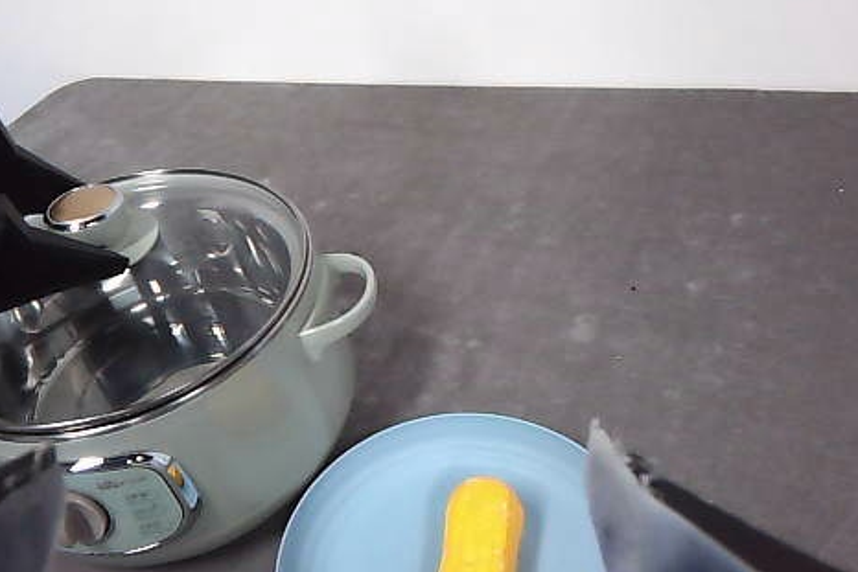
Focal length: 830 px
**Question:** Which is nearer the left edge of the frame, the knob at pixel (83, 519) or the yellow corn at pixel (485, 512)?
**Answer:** the knob

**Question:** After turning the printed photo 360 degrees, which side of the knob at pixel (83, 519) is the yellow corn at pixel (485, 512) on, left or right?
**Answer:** right

